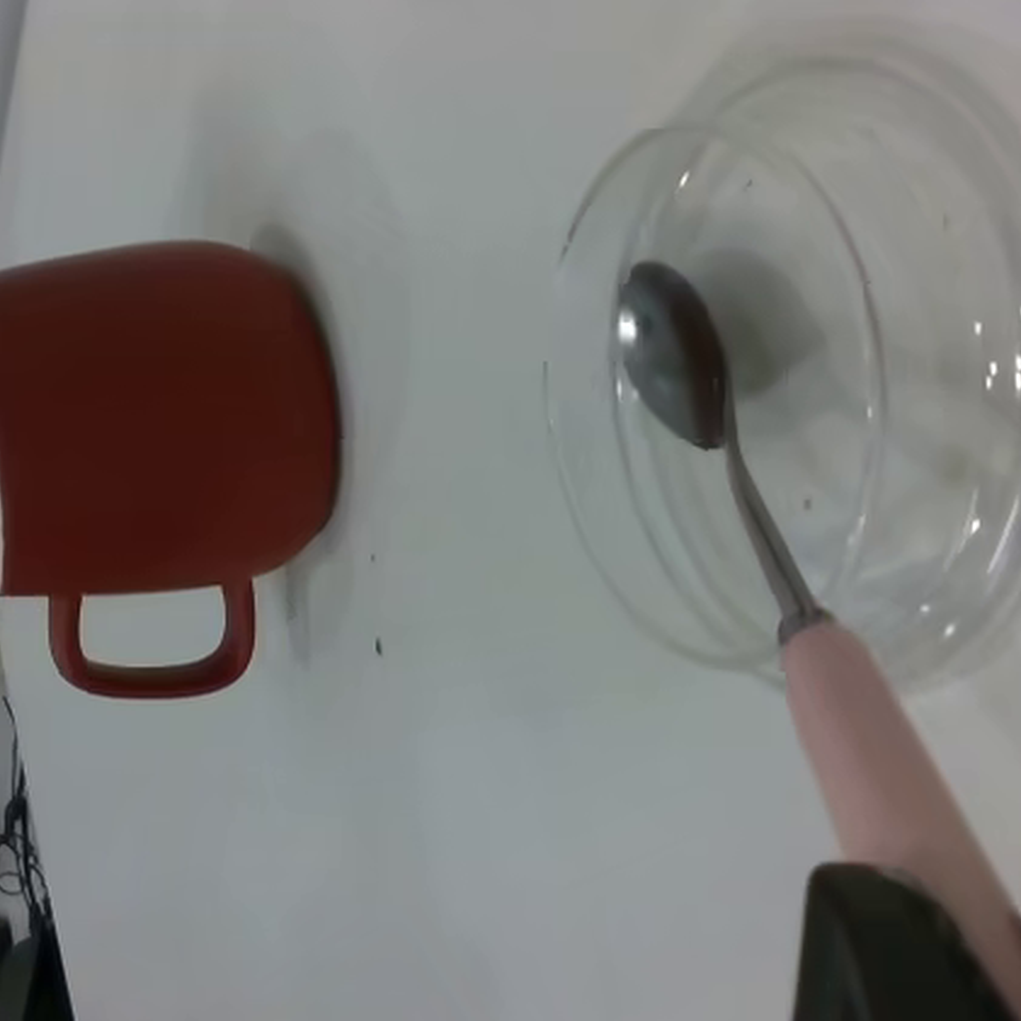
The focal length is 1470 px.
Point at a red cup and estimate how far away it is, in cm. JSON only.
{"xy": [141, 398], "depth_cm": 35.1}
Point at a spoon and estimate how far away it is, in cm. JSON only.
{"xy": [896, 816], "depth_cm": 13.0}
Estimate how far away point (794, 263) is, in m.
0.208
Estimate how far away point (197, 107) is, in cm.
44.2
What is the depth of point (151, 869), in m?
0.677
